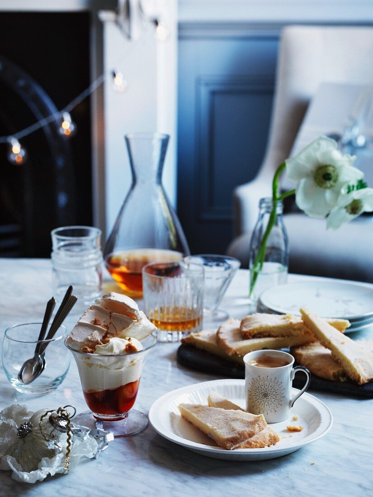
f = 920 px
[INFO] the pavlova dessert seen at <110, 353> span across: 80 mm
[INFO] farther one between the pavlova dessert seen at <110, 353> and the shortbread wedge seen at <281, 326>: the shortbread wedge
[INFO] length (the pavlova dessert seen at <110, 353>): 126 mm
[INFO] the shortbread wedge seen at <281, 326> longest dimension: 132 mm
